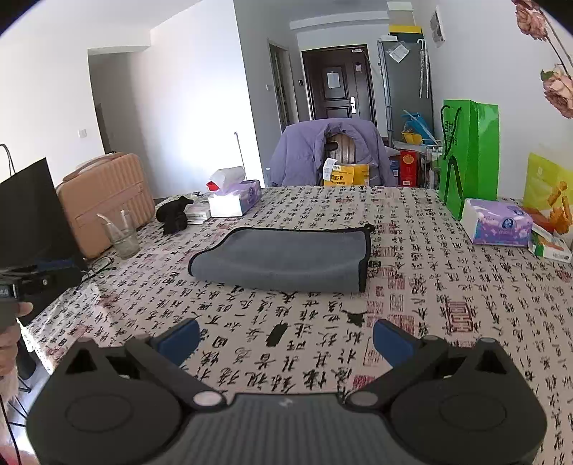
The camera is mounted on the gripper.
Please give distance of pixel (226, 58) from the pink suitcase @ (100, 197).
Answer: Around 9.1 feet, point to point.
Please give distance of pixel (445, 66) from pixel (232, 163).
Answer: Around 8.6 feet, point to point.
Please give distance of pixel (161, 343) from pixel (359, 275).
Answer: Around 1.0 feet, point to point.
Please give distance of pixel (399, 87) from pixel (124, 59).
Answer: Around 12.9 feet, point to point.
